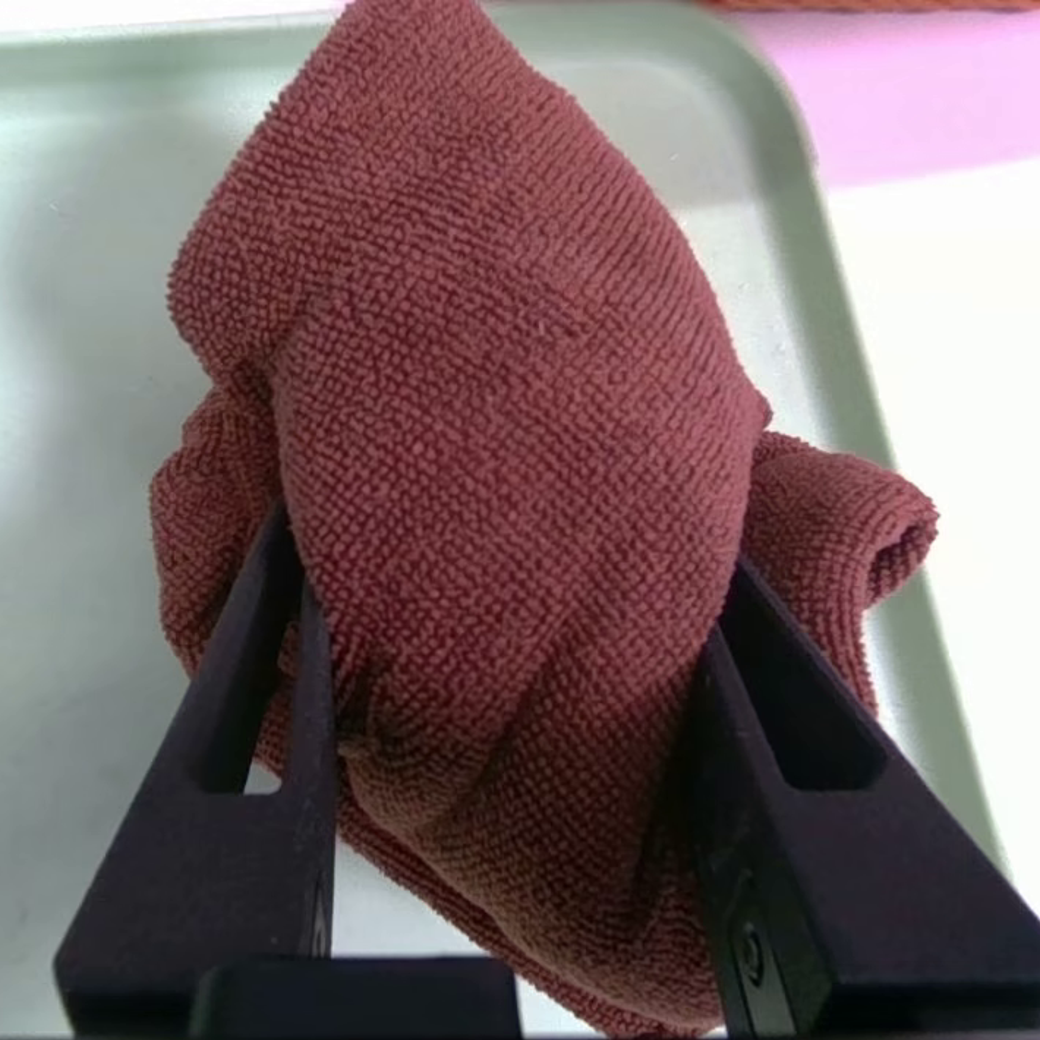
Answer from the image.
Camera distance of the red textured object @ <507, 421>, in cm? 9.7 centimetres
